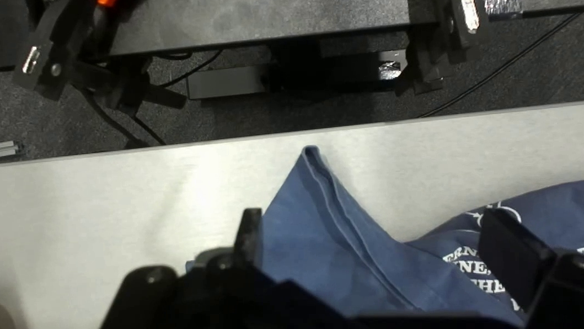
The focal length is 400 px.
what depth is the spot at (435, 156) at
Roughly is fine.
31 centimetres
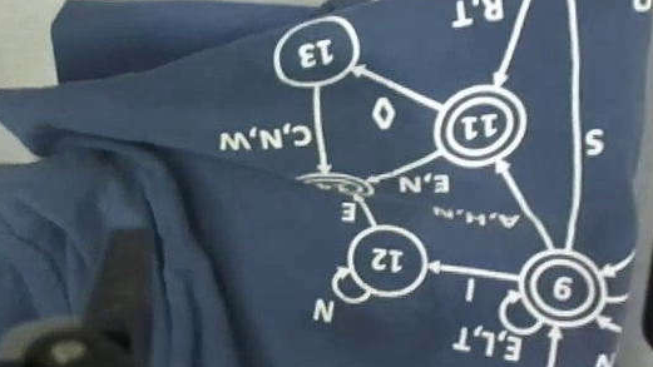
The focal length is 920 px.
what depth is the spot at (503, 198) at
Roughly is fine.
32 centimetres
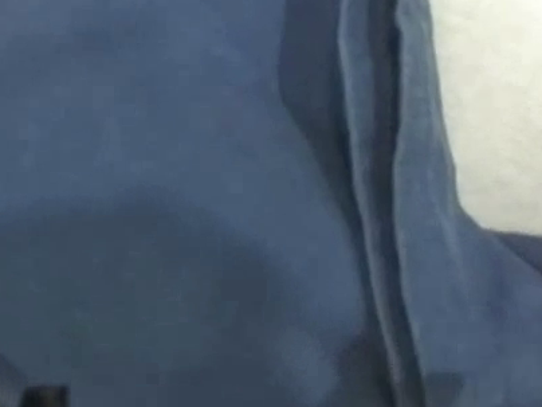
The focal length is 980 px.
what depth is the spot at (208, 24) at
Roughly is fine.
21 centimetres
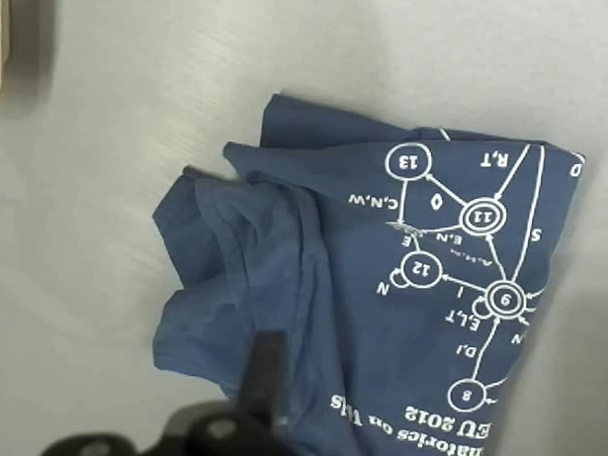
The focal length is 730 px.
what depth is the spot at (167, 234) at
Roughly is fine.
55 centimetres
